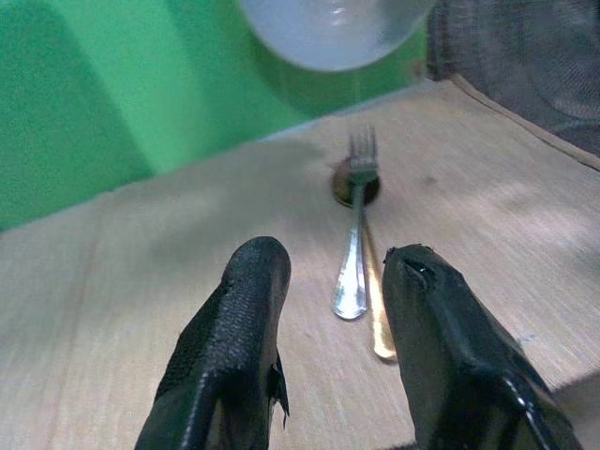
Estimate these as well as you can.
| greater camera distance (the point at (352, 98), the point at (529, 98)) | The point at (529, 98). |
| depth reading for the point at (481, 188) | 10.9 inches. |
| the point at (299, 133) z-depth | 15.5 inches. |
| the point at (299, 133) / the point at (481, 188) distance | 7.5 inches. |
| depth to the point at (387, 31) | 13.5 inches. |
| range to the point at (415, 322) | 3.0 inches. |
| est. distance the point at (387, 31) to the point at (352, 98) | 3.2 inches. |
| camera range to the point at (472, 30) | 17.6 inches. |
